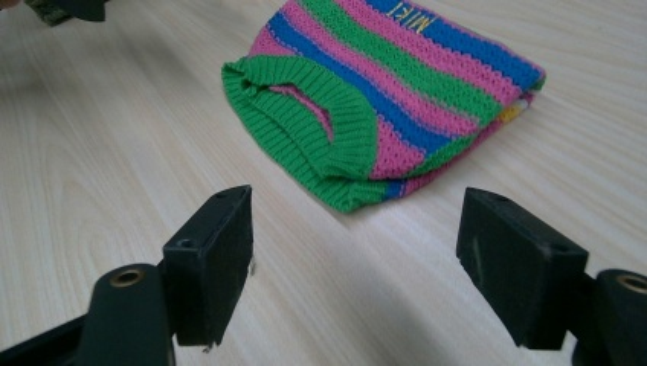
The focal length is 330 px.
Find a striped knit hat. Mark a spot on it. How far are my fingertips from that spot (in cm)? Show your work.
Where the fingertips would meet: at (348, 208), depth: about 11.2 cm
Striped knit hat: at (370, 87), depth: about 18.6 cm
Ahead = object depth - fingertip depth = 18.6 - 11.2 = 7.4 cm
Right of the fingertips: about 1.8 cm
Down from the fingertips: about -6.3 cm
Straight-line distance = sqrt(ahead^2 + right^2 + down^2) = sqrt(7.4^2 + 1.8^2 + (-6.3)^2) = 9.9 cm
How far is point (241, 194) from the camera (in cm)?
9.2
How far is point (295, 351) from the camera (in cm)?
13.8
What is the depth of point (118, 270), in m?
0.066
